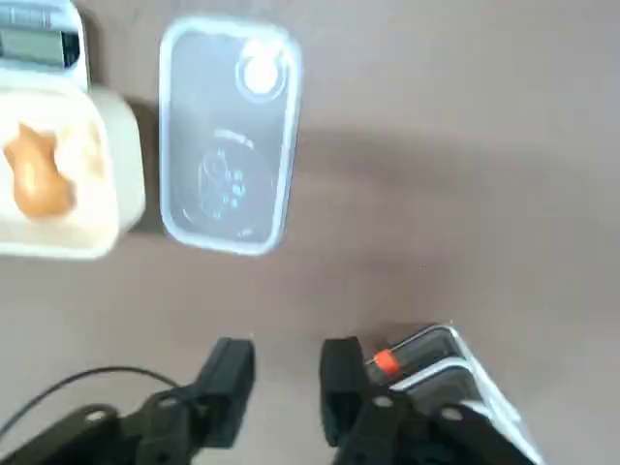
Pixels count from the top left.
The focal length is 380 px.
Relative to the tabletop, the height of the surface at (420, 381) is 6 cm.
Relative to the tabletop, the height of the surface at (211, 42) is 0 cm.
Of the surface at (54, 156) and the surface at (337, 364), the surface at (337, 364) is higher.
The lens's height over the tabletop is 32 cm.
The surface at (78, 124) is 5 cm above the tabletop.
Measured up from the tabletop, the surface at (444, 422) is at 25 cm.
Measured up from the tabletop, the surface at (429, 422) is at 25 cm.
